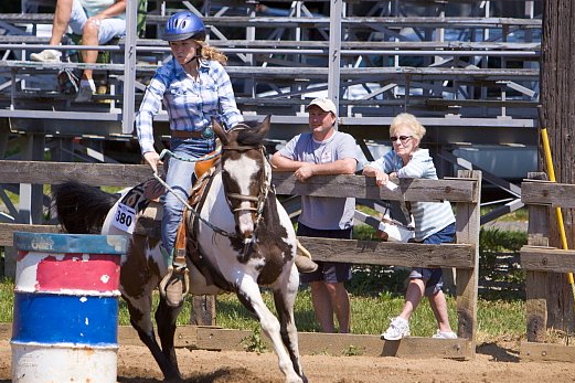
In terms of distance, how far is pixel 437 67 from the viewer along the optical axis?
25339 mm

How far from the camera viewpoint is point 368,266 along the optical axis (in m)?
29.0

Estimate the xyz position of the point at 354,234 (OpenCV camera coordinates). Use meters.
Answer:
(1.07, 0.69, 35.30)

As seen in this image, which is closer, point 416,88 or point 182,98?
point 182,98

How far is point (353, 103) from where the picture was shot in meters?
25.1

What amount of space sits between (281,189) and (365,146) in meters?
8.98

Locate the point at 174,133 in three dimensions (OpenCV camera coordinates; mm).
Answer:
(-798, -415, 15661)

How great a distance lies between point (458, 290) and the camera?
17851 mm

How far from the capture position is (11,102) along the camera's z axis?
85.8 ft

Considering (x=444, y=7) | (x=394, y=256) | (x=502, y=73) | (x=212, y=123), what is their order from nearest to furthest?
(x=212, y=123) < (x=394, y=256) < (x=502, y=73) < (x=444, y=7)

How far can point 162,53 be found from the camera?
27712 mm

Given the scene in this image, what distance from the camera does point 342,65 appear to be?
31028 millimetres

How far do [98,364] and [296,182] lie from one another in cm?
438

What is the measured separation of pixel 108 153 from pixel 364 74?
16176 millimetres

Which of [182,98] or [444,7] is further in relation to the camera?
[444,7]

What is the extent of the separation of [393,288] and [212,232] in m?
12.1

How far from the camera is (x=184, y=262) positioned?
14.9 metres

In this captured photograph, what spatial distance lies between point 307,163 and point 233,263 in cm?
391

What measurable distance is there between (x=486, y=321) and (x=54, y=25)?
697 centimetres

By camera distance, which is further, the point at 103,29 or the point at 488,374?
the point at 103,29

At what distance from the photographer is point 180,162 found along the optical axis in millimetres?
15350

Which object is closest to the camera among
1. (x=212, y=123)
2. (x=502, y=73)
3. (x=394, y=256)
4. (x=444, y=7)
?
(x=212, y=123)

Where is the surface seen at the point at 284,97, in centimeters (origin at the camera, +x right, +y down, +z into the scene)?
(-4, -107, 2528)
